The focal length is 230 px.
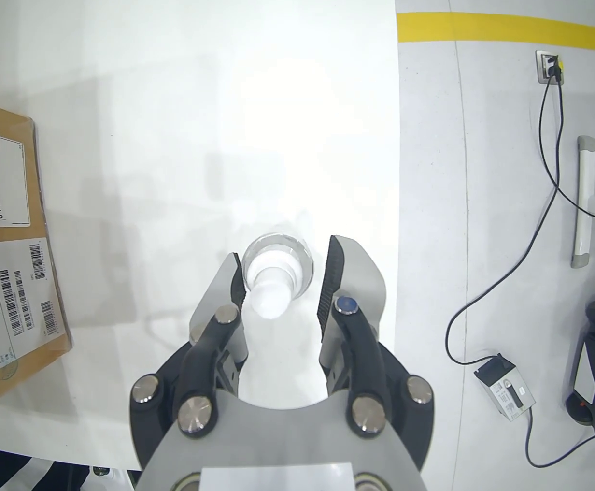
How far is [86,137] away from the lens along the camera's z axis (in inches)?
7.93

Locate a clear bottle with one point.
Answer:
(273,279)

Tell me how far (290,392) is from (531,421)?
130.4cm

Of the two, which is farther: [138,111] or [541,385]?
[541,385]

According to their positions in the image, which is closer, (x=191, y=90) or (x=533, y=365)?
(x=191, y=90)

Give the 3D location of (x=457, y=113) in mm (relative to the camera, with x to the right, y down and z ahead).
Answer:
(521, -425, 735)

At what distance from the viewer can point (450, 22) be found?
70.3 centimetres

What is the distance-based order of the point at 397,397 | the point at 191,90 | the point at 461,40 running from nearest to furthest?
the point at 397,397, the point at 191,90, the point at 461,40

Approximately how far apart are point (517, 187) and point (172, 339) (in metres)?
1.071

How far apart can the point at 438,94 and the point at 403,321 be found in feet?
2.530

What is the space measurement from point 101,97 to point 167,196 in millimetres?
107

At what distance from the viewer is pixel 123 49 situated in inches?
7.47

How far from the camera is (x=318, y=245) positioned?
0.218 metres

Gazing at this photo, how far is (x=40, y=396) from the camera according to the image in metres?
0.245

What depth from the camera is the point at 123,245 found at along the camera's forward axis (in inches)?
8.57

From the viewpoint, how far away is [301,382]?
24.1cm

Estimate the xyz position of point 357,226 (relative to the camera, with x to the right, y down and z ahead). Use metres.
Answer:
(0.055, -0.014, 0.216)

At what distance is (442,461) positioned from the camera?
0.919m
